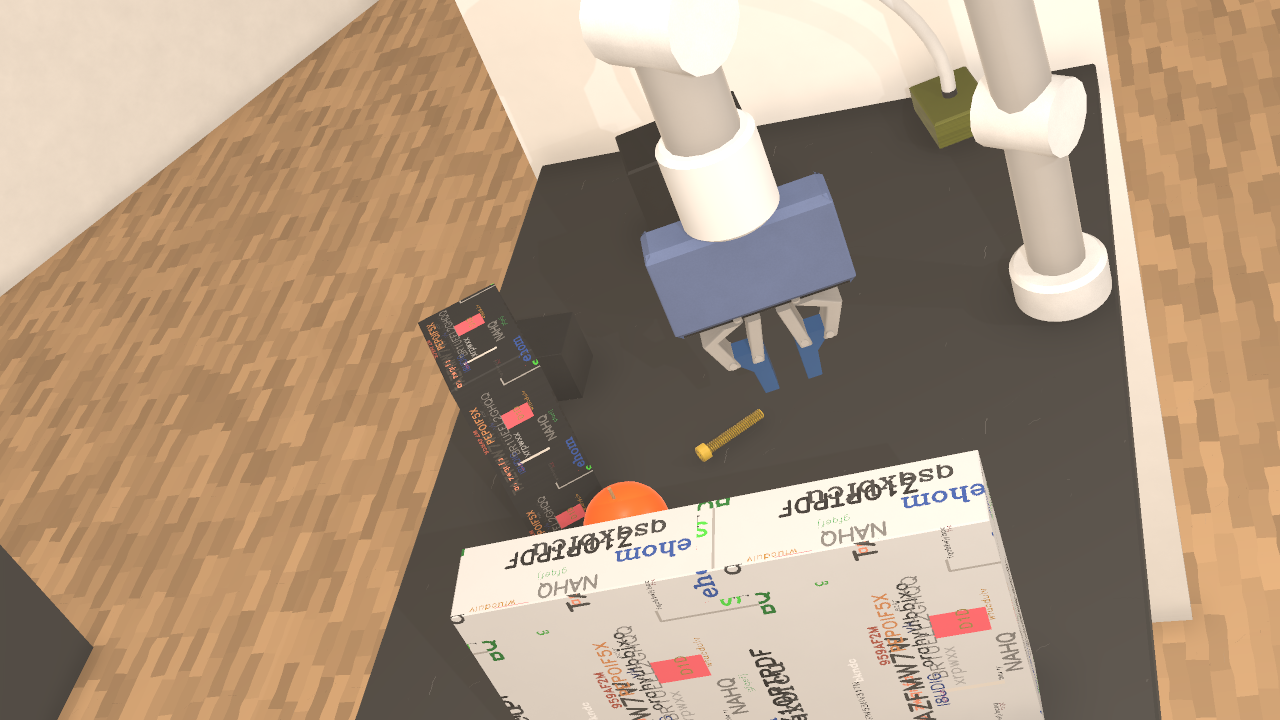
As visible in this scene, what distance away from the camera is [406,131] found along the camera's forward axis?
3.337 m

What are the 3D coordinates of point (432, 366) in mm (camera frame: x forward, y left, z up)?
(2679, 363, -11)

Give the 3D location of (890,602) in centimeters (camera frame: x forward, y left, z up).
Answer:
(80.3, -13.1, -12.7)

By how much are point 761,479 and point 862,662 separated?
0.880 ft

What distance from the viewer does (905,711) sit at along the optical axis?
0.866 metres

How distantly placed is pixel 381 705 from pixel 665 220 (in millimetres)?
480

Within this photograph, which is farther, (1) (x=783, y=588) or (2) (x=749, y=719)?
(2) (x=749, y=719)

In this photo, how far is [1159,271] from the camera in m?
2.264

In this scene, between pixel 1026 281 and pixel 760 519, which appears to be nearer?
pixel 760 519

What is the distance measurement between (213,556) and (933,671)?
1869 millimetres

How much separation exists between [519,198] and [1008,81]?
6.757 ft

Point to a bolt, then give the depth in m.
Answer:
[727,435], 1.123 m

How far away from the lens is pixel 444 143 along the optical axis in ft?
10.640

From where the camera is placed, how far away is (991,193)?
48.91 inches

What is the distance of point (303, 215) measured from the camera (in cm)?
321.5

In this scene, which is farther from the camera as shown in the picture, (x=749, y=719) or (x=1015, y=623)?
(x=749, y=719)

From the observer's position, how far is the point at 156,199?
11.441 feet

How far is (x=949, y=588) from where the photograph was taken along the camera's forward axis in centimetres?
79.3
